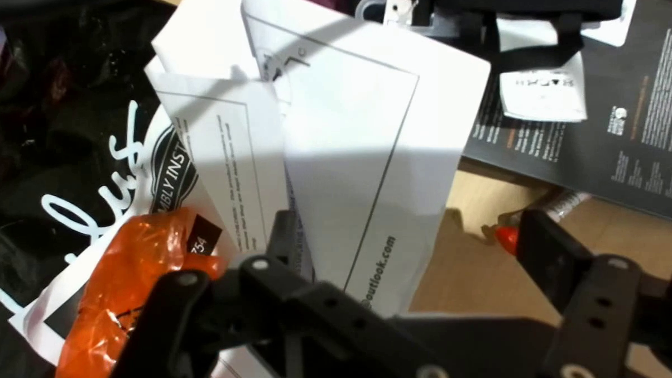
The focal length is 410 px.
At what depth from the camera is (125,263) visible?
23.4 centimetres

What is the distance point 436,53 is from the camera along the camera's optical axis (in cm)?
14.8

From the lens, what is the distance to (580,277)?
0.125 m

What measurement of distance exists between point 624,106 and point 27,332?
37.0 centimetres

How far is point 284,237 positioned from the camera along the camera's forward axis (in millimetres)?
133

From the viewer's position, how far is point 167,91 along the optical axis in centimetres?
18.9

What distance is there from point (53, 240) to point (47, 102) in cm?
9.5

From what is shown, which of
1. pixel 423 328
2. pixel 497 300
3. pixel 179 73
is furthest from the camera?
pixel 497 300

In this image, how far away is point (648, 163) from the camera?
0.202 m

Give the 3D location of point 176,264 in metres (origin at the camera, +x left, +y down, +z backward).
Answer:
(0.091, 0.043, -0.233)

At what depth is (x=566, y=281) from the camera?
130 millimetres

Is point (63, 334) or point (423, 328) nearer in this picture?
point (423, 328)

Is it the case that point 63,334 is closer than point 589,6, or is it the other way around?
point 589,6

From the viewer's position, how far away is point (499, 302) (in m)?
0.228

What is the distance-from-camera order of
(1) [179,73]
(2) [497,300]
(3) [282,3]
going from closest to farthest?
(3) [282,3], (1) [179,73], (2) [497,300]

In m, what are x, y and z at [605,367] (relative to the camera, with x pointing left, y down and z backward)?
(-0.047, 0.031, -0.072)

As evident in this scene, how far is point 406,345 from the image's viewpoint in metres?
0.077

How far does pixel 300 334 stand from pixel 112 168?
21.4 cm

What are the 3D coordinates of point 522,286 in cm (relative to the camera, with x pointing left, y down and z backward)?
(-10.2, 5.4, -22.6)

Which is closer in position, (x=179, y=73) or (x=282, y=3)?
(x=282, y=3)

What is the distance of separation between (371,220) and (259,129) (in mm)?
62

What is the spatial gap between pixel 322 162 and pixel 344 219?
0.027 meters

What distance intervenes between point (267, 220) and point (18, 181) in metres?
0.206
